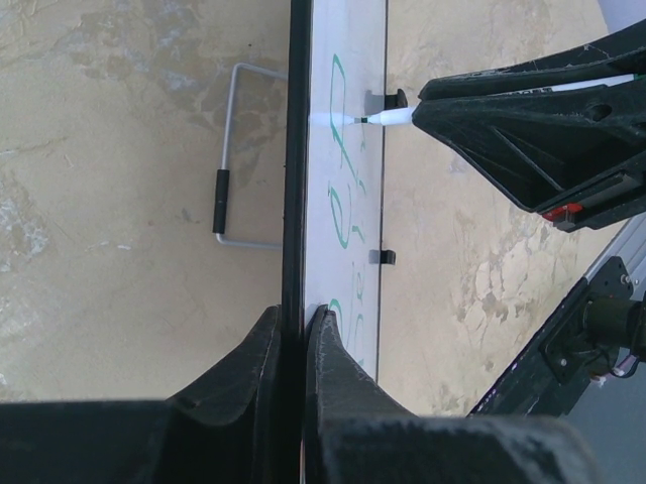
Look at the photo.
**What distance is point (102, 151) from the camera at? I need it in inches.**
12.7

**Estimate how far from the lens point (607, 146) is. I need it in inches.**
7.5

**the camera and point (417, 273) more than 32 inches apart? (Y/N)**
N

